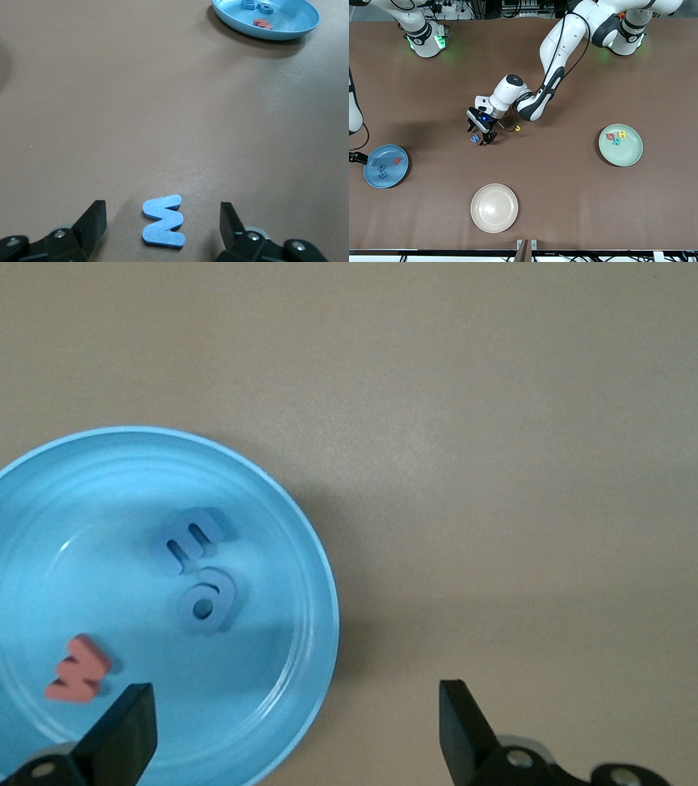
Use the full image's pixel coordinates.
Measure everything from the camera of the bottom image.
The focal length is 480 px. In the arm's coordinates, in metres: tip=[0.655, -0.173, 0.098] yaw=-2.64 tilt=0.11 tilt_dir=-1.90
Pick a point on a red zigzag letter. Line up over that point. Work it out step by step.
Red zigzag letter: at (78, 668)
Spot straight below the gripper: (294, 617)
Offset right in the image ≈ -0.112 m
Offset up in the image ≈ -0.023 m
Image right, in the arm's axes = (cos(yaw), sin(yaw)) = (cos(-2.64), sin(-2.64)) = (-0.877, -0.481)
Image up, in the arm's axes = (-sin(yaw), cos(yaw)) = (0.481, -0.877)
Move = offset right × image right + offset up × image up = -0.112 × (-0.877, -0.481) + (-0.023) × (0.481, -0.877) = (0.087, 0.074) m
New position = tip + move = (0.655, -0.173) + (0.087, 0.074) = (0.742, -0.099) m
Distance to move = √(0.087² + 0.074²) = 0.114 m
Lined up to begin with (within 0.02 m)? 0.114 ≥ 0.02, so no
